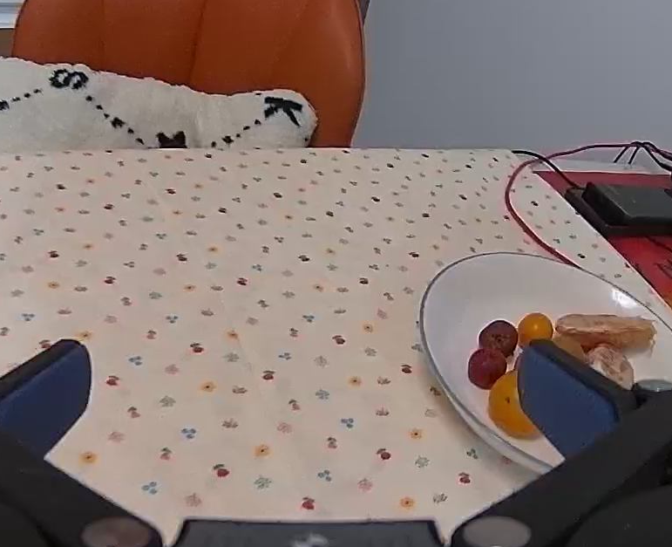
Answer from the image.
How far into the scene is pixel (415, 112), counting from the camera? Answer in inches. 66.2 inches
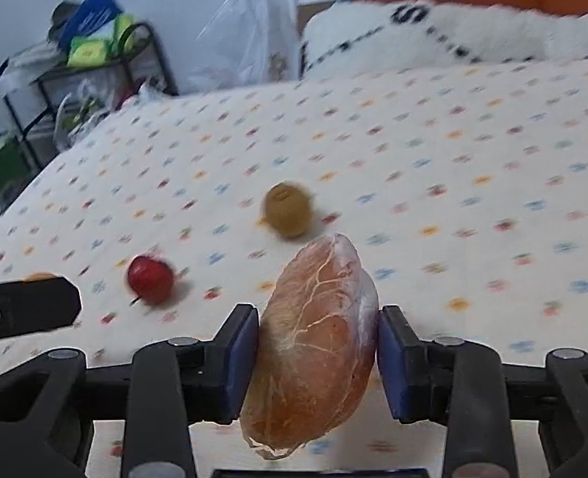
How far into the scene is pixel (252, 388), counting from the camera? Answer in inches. 5.0 inches
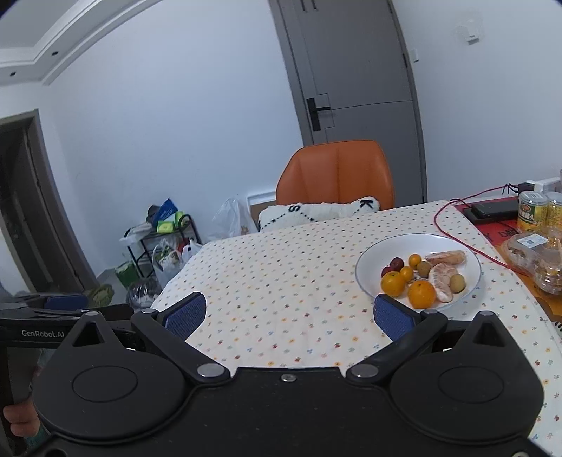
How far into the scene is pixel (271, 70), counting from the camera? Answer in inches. 61.3 inches
